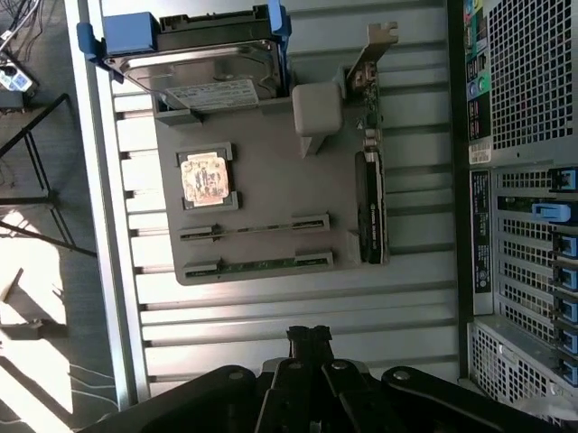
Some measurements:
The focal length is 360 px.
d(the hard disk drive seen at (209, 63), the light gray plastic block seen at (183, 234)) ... 17.0 cm
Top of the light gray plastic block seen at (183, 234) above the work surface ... 3.2 cm
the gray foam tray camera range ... 35.0 cm
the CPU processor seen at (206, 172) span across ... 4.9 cm
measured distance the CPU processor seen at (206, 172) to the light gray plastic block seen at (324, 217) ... 11.9 cm
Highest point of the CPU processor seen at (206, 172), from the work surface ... 2.4 cm
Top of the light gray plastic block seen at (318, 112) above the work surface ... 14.6 cm
